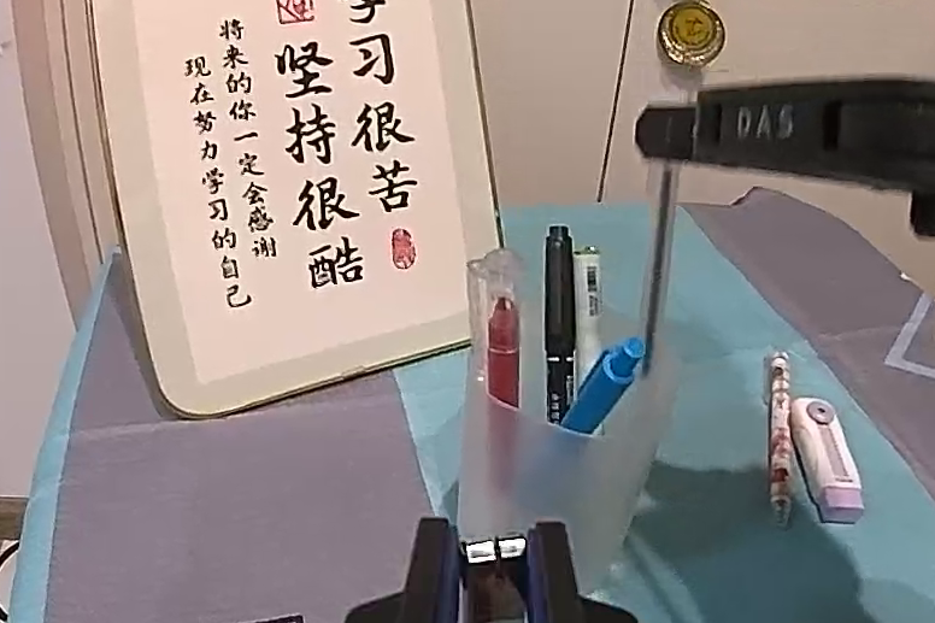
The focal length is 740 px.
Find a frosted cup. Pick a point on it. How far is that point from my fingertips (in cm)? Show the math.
Where the fingertips would meet: pixel (499, 550), depth ≈ 13.1 cm
Frosted cup: pixel (528, 471), depth ≈ 23.7 cm
Forward = object depth - fingertip depth = 23.7 - 13.1 = 10.6 cm
Right of the fingertips ≈ 0.9 cm
Down from the fingertips ≈ 0.2 cm
Straight-line distance = √(forward² + right² + down²) = √(10.6² + 0.9² + 0.2²) = 10.6 cm
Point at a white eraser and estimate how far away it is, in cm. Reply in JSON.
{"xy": [829, 465], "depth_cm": 33.2}
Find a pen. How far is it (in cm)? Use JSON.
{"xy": [615, 372], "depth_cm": 19.3}
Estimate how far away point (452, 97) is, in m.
0.364
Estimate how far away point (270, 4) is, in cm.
30.8
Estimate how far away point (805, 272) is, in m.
0.504
